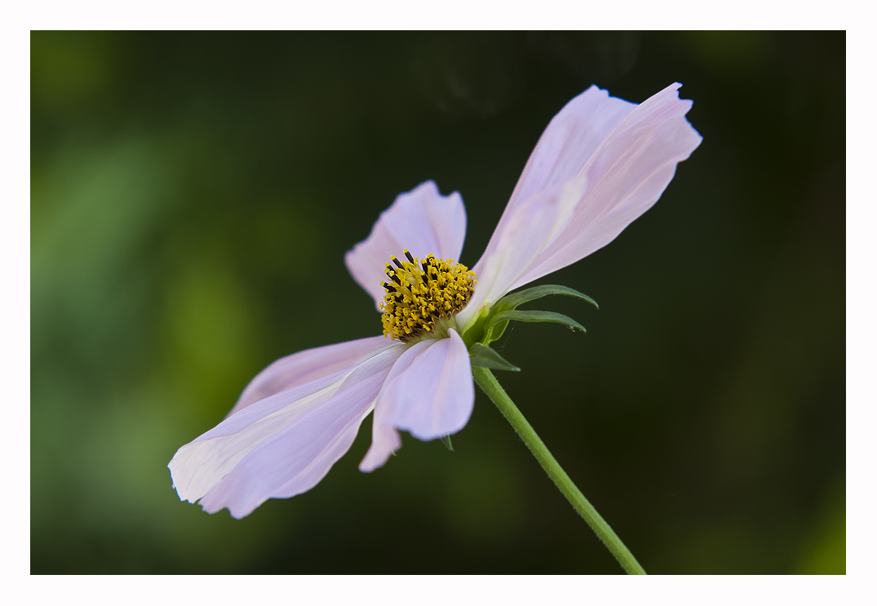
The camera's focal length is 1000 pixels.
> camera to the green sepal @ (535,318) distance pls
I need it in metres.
0.114 metres.
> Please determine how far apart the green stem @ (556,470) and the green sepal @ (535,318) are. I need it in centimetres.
1.8 centimetres.
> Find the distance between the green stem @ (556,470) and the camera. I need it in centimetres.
10.5 centimetres.
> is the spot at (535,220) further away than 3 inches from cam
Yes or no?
Yes.
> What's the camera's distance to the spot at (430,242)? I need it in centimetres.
15.0 centimetres.
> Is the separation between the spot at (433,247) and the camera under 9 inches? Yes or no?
Yes.
